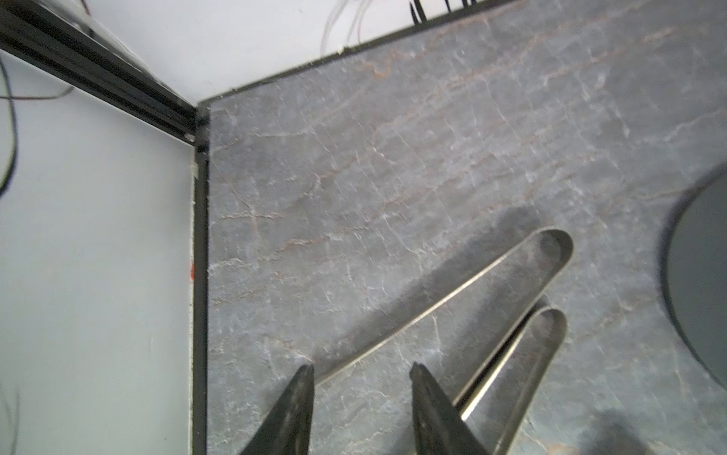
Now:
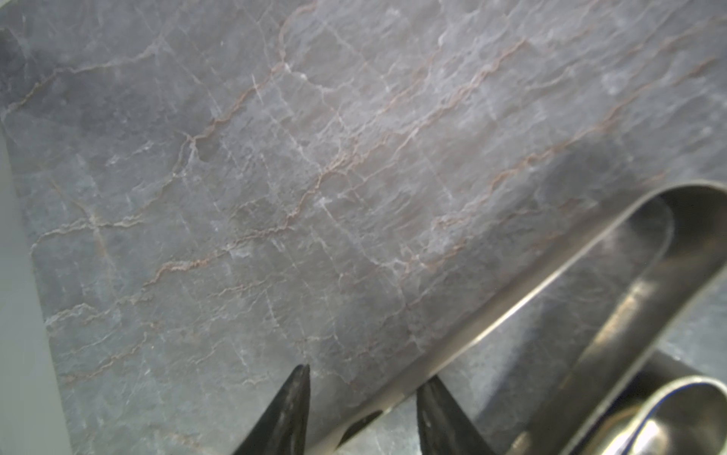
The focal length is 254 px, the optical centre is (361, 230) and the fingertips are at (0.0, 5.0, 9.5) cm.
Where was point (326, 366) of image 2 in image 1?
[375, 304]
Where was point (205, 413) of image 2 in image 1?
[299, 328]
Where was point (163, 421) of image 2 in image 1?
[272, 331]
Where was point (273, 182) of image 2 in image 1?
[360, 203]
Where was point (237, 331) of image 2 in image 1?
[327, 281]
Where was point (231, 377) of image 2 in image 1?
[319, 307]
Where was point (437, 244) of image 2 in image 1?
[442, 243]
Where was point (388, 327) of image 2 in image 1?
[412, 285]
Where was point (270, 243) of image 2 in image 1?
[353, 234]
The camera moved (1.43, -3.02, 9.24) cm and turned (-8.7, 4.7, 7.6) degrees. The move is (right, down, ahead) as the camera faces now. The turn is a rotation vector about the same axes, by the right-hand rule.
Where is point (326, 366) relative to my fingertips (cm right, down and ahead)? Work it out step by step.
Match in image 1: (375, 304)
Lens distortion: small
With the camera's turn undone = (375, 304) rotated by (8.7, -4.7, -7.6) degrees = (361, 263)
Parallax in y = 263 − 366 = -103 px
Pixels from centre = 263 − 230 = 33 px
Depth = (focal length × move down − pixels from centre × move ahead) ÷ parallax = (254 × (-3.02) − 33 × 9.24) ÷ (-103) = (-767.08 − 304.92) ÷ (-103) = -1072 ÷ (-103) = 10.4 cm
Right of the camera ≈ -1.4 cm
Down from the camera ≈ 5.2 cm
From the fingertips = (right, down, depth) − fingertips = (-1.4, 5.2, 10.4) − (0.0, 5.0, 9.5) = (-1.4, 0.2, 0.9) cm
Would the fingertips close on that exact spot? maybe
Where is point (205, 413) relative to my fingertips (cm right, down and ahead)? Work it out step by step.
Match in image 1: (299, 328)
Lens distortion: small
With the camera's turn undone = (299, 328) rotated by (8.7, -4.7, -7.6) degrees = (291, 296)
Parallax in y = 296 − 413 = -117 px
Pixels from centre = 296 − 230 = 66 px
Depth = (focal length × move down − pixels from centre × move ahead) ÷ parallax = (254 × (-3.02) − 66 × 9.24) ÷ (-117) = (-767.08 − 609.84) ÷ (-117) = -1376.92 ÷ (-117) = 11.8 cm
Right of the camera ≈ -7.2 cm
Down from the camera ≈ 8.0 cm
From the fingertips = (right, down, depth) − fingertips = (-7.2, 8.0, 11.8) − (0.0, 5.0, 9.5) = (-7.2, 3.0, 2.3) cm
Would the fingertips close on that exact spot? no
